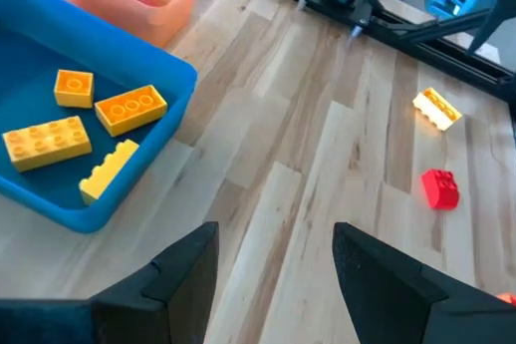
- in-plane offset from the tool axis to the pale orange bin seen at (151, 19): left by 4.9 in, then up by 4.1 in
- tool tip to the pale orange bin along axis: 12.2 in
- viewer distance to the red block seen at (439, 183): 15.5 in
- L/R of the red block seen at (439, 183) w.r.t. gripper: right
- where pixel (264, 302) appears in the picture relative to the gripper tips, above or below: below
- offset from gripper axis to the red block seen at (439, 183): right by 8.6 in, then down by 3.2 in
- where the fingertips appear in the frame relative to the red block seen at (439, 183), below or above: below
